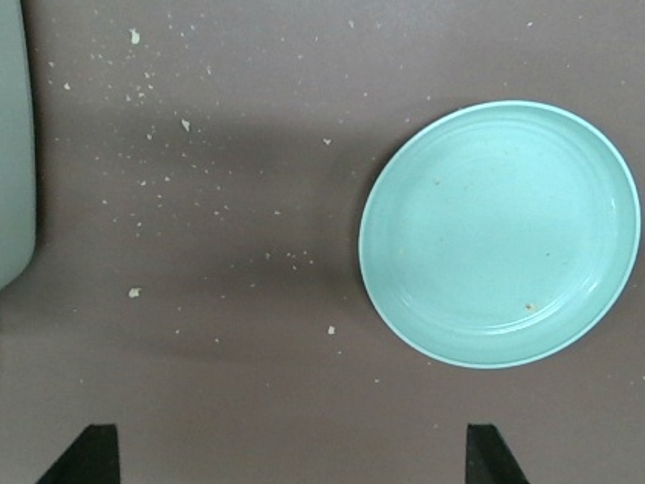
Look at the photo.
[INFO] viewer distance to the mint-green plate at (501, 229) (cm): 42.8
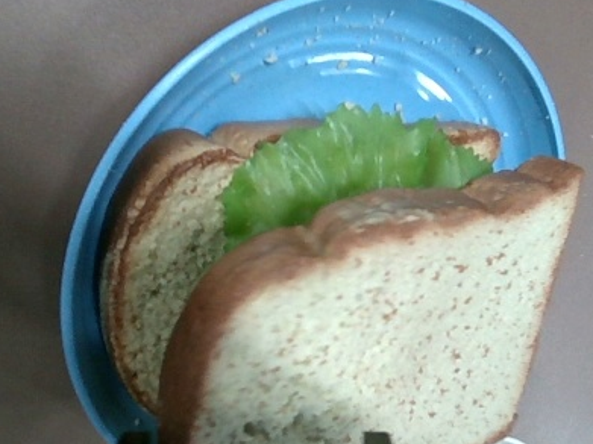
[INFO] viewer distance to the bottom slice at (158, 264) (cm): 17.9
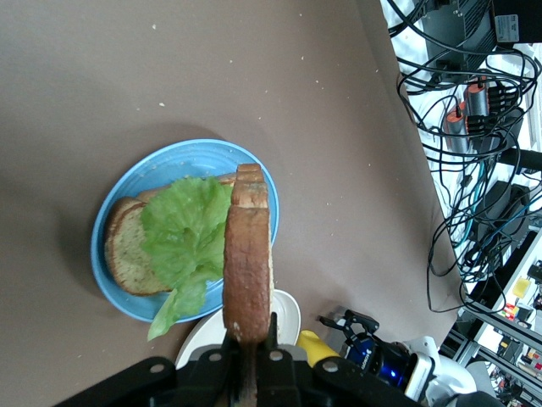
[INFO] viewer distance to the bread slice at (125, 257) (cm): 29.9
